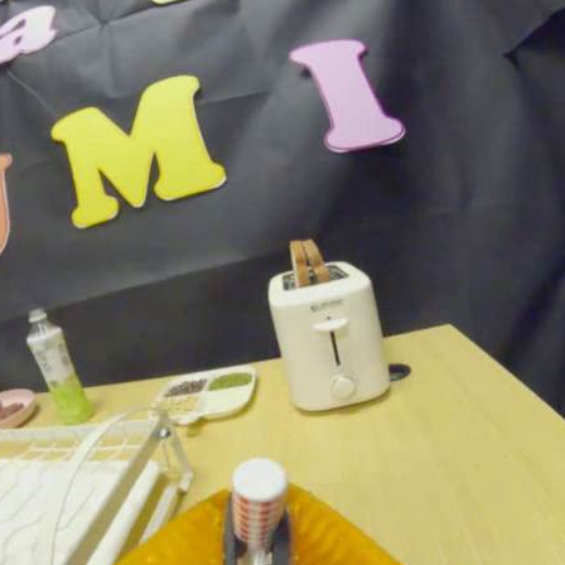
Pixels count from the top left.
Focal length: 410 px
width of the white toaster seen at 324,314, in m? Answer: It measures about 0.112 m.
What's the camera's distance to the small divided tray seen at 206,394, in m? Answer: It's 0.583 m away.
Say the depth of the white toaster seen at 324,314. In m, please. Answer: It's about 0.427 m away.
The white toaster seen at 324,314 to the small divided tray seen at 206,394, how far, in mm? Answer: Roughly 251 mm.
